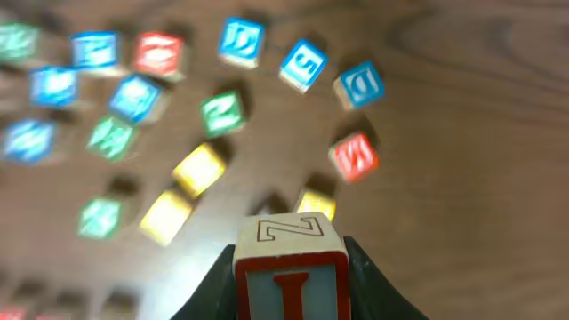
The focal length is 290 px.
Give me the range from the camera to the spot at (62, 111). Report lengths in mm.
approx. 273 millimetres
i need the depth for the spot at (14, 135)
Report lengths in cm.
approx. 24.4 centimetres
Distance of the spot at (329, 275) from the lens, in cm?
approx. 7.6 centimetres
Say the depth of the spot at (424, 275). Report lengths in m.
approx. 0.290 metres
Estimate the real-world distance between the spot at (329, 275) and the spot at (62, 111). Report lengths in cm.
approx. 30.7 centimetres
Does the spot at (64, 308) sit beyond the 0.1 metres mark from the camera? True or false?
true
